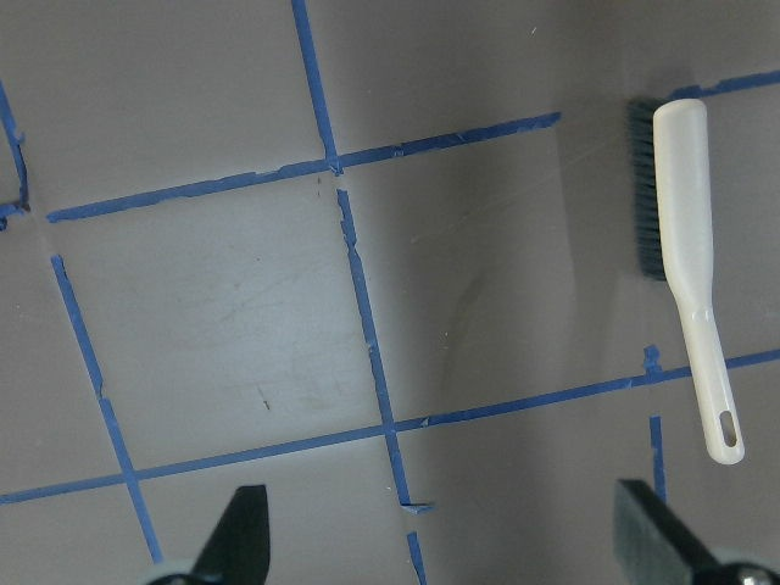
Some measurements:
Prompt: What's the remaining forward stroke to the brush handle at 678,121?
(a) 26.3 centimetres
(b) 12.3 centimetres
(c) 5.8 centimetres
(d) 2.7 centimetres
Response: (a)

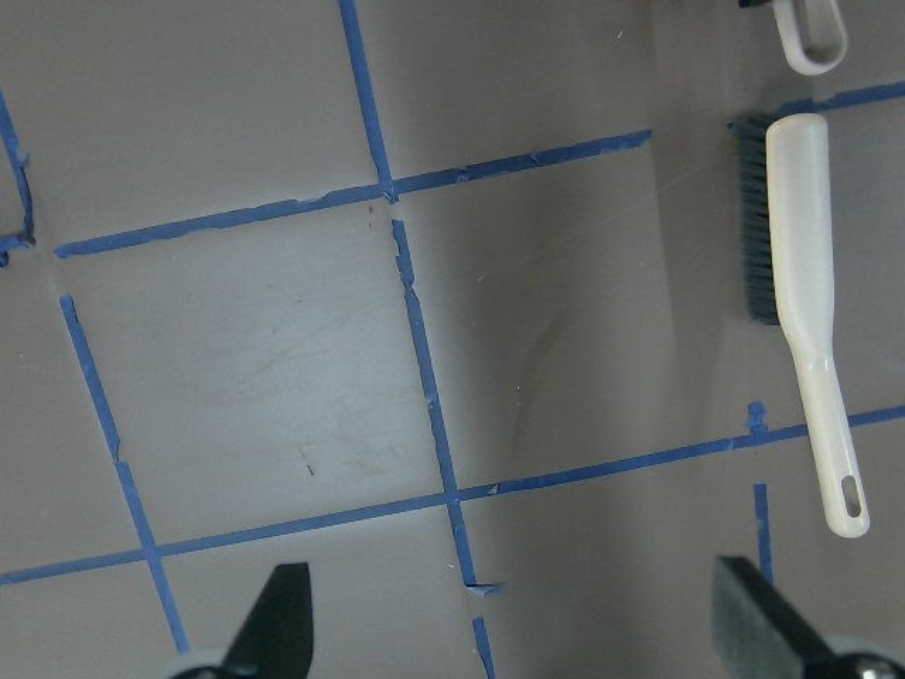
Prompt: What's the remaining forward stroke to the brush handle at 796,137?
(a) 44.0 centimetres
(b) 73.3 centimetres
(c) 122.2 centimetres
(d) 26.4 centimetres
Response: (d)

